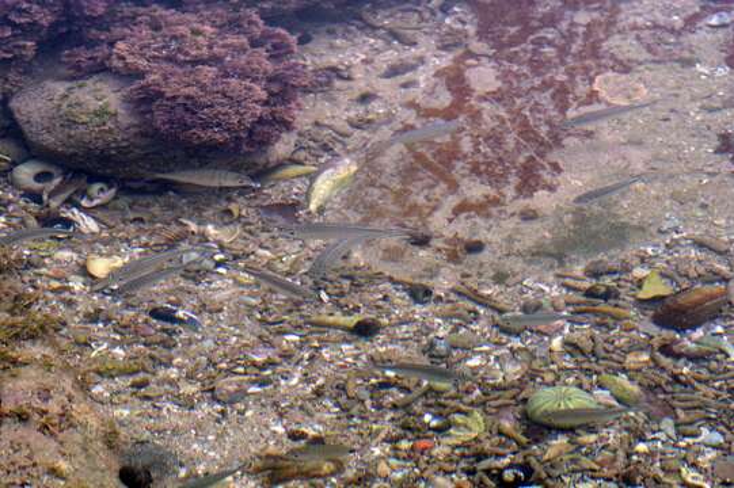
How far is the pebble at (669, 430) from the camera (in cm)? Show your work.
Edge pixels: (668, 417), (671, 439)
Physical span ≈ 15.1 cm
Apparent span = √((671 - 668)² + (439 - 417)²) = 22 px
Focal length ≈ 580 px
Depth = focal length · physical span / apparent span = 580 · 15.1 / 22 = 398.1 cm
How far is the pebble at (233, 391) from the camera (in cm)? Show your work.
Edge pixels: (213, 391), (248, 391)
Physical span ≈ 26.2 cm
Apparent span = 248 - 213 = 35 px
Depth = focal length · physical span / apparent span = 580 · 26.2 / 35 = 434.2 cm
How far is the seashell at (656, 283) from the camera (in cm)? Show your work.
Edge pixels: (636, 291), (673, 291)
Physical span ≈ 33.8 cm
Apparent span = 673 - 636 = 37 px
Depth = focal length · physical span / apparent span = 580 · 33.8 / 37 = 529.8 cm
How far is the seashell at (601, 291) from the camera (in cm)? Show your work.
Edge pixels: (585, 289), (619, 295)
Physical span ≈ 31.9 cm
Apparent span = √((619 - 585)² + (295 - 289)²) = 35 px
Depth = focal length · physical span / apparent span = 580 · 31.9 / 35 = 528.6 cm
